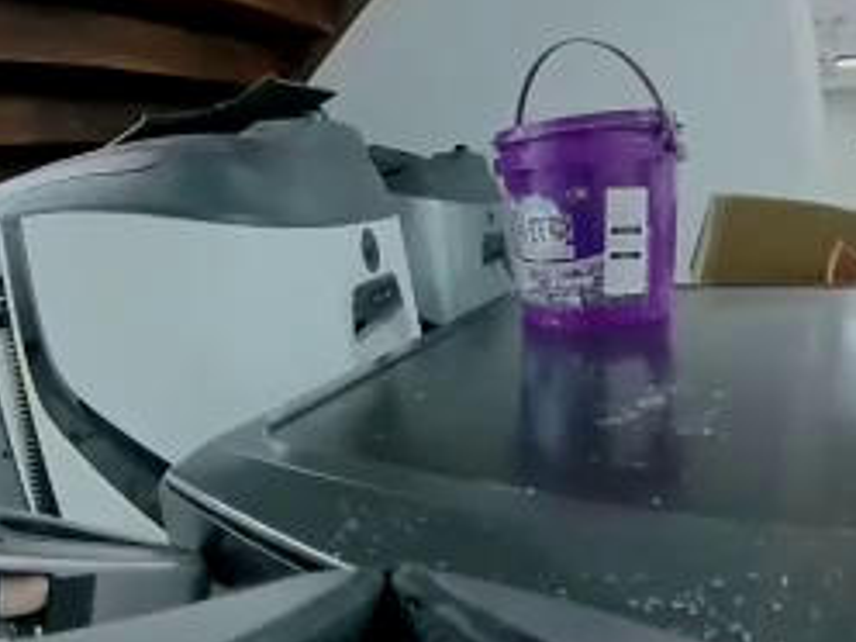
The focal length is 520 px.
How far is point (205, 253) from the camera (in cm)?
45.5
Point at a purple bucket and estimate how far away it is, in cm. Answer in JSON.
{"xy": [588, 188], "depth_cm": 38.0}
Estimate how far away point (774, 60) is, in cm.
115.8
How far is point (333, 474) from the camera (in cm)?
20.8
